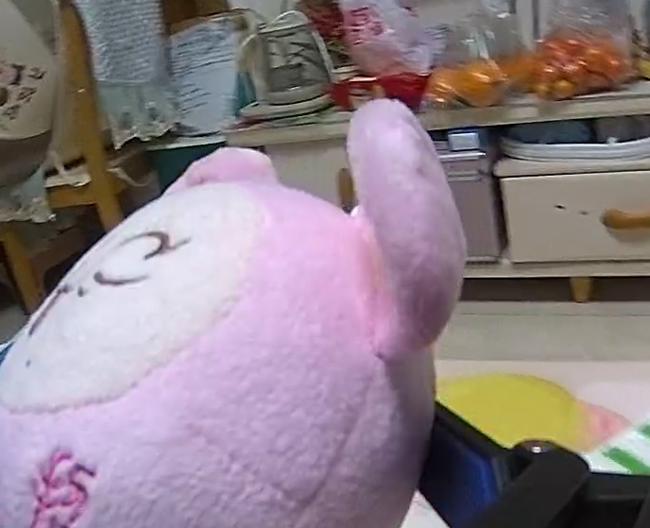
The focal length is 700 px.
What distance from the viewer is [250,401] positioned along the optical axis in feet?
0.282

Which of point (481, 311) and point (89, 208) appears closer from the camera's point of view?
point (481, 311)

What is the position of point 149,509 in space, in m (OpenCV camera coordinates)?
(-0.021, 0.030, 0.081)

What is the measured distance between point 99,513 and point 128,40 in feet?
5.278

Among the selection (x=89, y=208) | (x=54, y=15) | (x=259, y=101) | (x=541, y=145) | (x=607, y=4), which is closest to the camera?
(x=607, y=4)

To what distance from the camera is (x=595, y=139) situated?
4.035ft

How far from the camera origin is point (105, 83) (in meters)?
1.438

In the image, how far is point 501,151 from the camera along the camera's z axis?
1.316 metres

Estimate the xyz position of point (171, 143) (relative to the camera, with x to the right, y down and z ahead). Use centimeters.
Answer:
(-38.0, -30.3, 171.9)

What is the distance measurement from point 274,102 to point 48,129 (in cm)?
52.4

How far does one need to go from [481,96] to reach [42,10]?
3.060ft

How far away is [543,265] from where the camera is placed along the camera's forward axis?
4.246ft

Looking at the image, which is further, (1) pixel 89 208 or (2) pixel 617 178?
(1) pixel 89 208

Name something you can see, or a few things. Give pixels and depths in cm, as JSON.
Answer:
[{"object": "round pink plush animal", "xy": [207, 411], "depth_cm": 8.4}, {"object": "TV cabinet", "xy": [632, 212], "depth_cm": 117.8}]

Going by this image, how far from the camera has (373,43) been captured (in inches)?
51.45

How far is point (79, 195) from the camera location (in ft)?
5.223

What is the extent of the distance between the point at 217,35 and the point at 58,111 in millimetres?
443

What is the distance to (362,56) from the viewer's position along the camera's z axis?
133.0 centimetres
